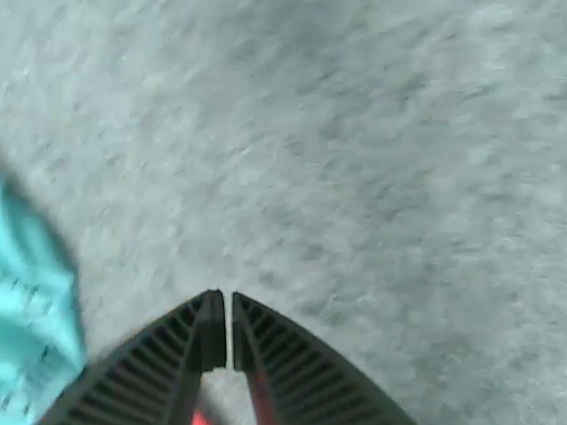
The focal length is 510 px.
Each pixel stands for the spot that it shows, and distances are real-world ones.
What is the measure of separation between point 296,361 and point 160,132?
5.34 inches

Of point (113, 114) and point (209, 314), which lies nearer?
point (209, 314)

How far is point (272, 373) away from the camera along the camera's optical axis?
10.2 centimetres

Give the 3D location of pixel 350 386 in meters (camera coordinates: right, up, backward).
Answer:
(0.012, -0.032, -0.095)

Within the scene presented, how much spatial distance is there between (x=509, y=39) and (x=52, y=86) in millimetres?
183

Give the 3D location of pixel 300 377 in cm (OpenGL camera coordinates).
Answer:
(0.3, -3.2, -10.0)

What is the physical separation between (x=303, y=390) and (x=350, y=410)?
0.010 meters

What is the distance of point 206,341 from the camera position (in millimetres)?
118

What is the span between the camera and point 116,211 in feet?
0.725

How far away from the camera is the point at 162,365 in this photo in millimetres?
102

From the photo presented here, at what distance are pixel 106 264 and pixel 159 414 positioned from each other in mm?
149

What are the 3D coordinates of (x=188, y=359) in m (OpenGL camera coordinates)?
(-0.020, -0.031, -0.106)

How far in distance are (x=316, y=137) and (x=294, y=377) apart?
0.422 feet

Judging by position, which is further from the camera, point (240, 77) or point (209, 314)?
point (240, 77)

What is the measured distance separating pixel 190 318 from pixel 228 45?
0.128m

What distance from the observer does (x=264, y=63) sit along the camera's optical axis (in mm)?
205

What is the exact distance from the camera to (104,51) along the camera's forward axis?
0.681 ft

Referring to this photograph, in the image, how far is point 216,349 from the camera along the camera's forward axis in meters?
0.122

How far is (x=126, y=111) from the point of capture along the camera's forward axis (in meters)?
0.214

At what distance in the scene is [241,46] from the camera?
0.684 ft

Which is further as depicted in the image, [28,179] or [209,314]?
[28,179]
